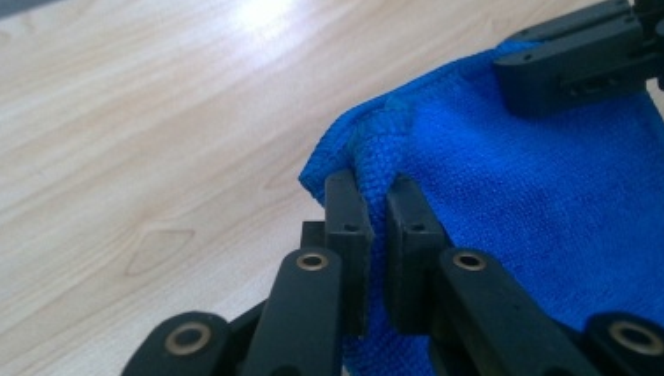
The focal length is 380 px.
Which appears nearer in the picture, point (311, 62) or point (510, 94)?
point (510, 94)

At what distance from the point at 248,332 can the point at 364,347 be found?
1.33 inches

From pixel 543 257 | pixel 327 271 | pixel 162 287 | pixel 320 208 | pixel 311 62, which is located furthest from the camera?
pixel 311 62

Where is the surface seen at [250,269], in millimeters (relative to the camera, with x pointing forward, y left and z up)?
(161, 35, -34)

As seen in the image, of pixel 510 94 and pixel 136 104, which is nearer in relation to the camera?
pixel 510 94

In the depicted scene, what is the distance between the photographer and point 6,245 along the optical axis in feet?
0.51

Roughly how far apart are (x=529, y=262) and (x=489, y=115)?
0.151ft

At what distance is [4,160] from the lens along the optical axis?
174mm

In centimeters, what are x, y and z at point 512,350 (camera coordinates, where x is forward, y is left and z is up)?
(5.0, -2.3, -2.1)

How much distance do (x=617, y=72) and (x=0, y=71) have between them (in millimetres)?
279

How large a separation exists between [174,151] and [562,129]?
168 millimetres

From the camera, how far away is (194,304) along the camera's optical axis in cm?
15.2

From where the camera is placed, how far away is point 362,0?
26.4 centimetres

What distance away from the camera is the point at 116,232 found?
0.16 meters

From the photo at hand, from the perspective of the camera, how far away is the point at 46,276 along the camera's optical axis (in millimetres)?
151

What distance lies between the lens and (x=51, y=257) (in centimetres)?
15.5

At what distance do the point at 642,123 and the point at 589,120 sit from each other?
20 mm

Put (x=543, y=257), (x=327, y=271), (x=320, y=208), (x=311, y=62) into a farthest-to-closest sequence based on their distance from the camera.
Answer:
(x=311, y=62) → (x=320, y=208) → (x=543, y=257) → (x=327, y=271)

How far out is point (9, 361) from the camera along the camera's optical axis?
0.445 feet

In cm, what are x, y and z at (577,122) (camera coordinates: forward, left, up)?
(13.6, -8.7, 2.4)

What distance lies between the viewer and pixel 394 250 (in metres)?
0.08

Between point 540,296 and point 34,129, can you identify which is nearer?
point 540,296

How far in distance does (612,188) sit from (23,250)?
0.22 meters
